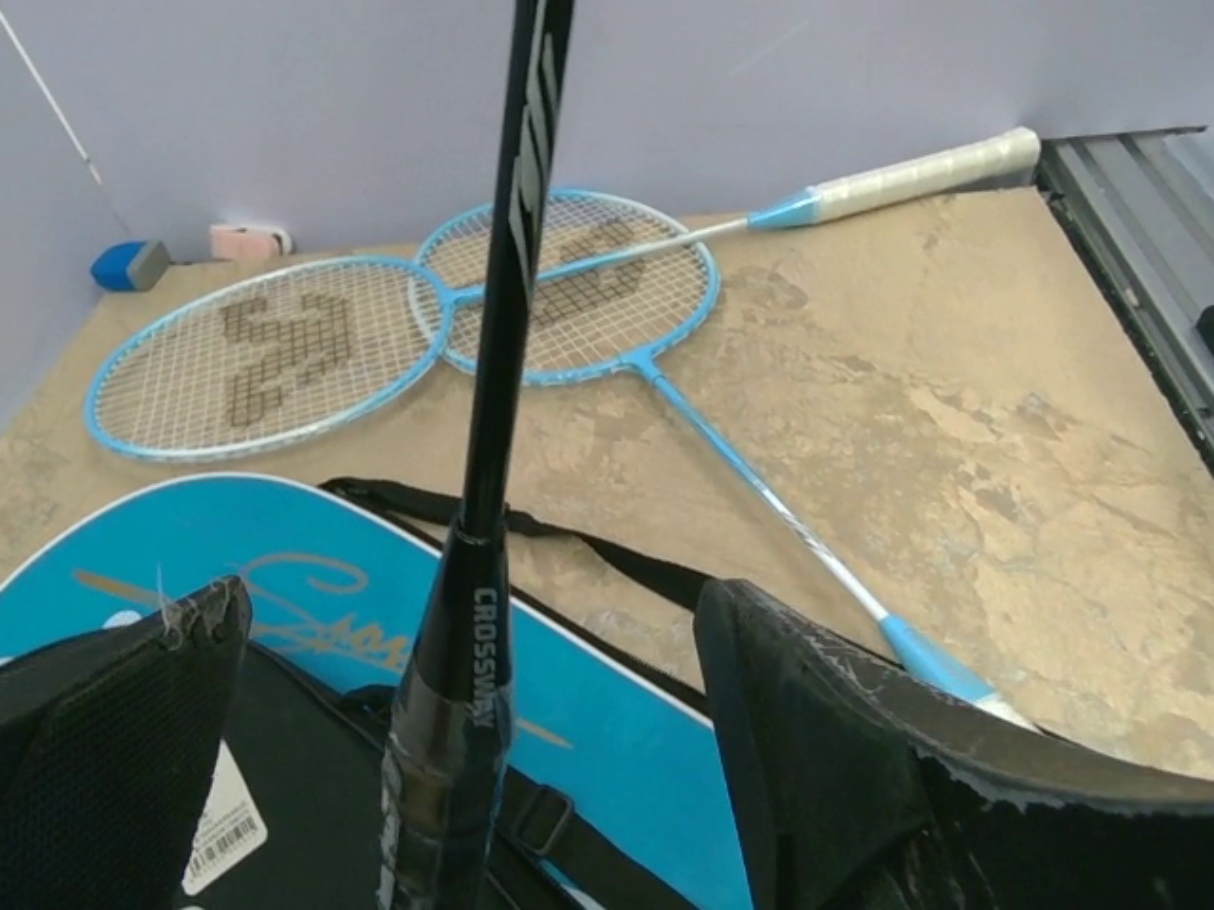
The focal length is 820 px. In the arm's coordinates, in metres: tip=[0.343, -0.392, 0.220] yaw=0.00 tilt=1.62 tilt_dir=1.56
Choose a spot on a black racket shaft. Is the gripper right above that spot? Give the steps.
Black racket shaft: pixel (444, 766)
Spot straight below the gripper: below the picture
Offset right in the picture ~ -0.005 m
Offset up in the picture ~ -0.033 m (measured parallel to the ground, though from here the point appears above the landing spot)
Picture right, in the arm's axes = (cos(yaw), sin(yaw)) = (cos(0.00), sin(0.00)) = (1.000, 0.000)
Picture up, in the arm's axes = (-sin(yaw), cos(yaw)) = (0.000, 1.000)
Move = offset right * picture right + offset up * picture up = -0.005 * (1.000, 0.000) + (-0.033) * (0.000, 1.000) = (-0.005, -0.033) m
New position = tip + move = (0.343, -0.392) + (-0.005, -0.033) = (0.338, -0.425) m
Length of the move = sqrt((-0.005)**2 + (-0.033)**2) = 0.033 m
Lined up (within 0.02 m)? 0.033 >= 0.02, so no
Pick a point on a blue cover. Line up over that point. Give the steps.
Blue cover: pixel (617, 744)
Spot straight below the gripper: below the picture
Offset right in the picture ~ 0.002 m
Offset up in the picture ~ 0.062 m
Picture right, in the arm's axes = (cos(yaw), sin(yaw)) = (cos(0.00), sin(0.00)) = (1.000, 0.000)
Picture up, in the arm's axes = (-sin(yaw), cos(yaw)) = (0.000, 1.000)
Move = offset right * picture right + offset up * picture up = 0.002 * (1.000, 0.000) + 0.062 * (0.000, 1.000) = (0.002, 0.062) m
New position = tip + move = (0.343, -0.392) + (0.002, 0.062) = (0.345, -0.330) m
Length of the move = sqrt(0.002**2 + 0.062**2) = 0.062 m
Already lined up (within 0.02 m)? 0.062 >= 0.02, so no
